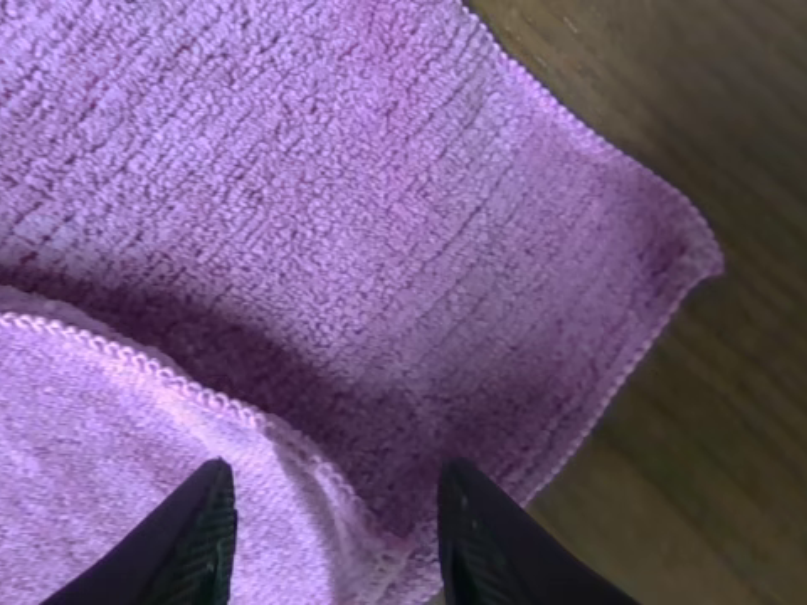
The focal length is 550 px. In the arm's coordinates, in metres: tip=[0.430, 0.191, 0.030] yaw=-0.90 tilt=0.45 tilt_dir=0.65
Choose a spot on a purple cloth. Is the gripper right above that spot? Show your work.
Purple cloth: pixel (273, 192)
Where the gripper would land: (327, 452)
Gap right in the picture ≈ -0.014 m
Gap up in the picture ≈ 0.062 m
Picture right, in the arm's axes = (cos(yaw), sin(yaw)) = (cos(-0.90), sin(-0.90)) = (0.622, -0.783)
Picture up, in the arm's axes = (-sin(yaw), cos(yaw)) = (0.783, 0.622)
Move = gap right × picture right + gap up × picture up = -0.014 × (0.622, -0.783) + 0.062 × (0.783, 0.622) = (0.040, 0.050) m
Target = tip + move = (0.430, 0.191) + (0.040, 0.050) = (0.470, 0.241) m
Length of the move = √(0.040² + 0.050²) = 0.064 m
Lined up (within 0.02 m)? 0.064 ≥ 0.02, so no
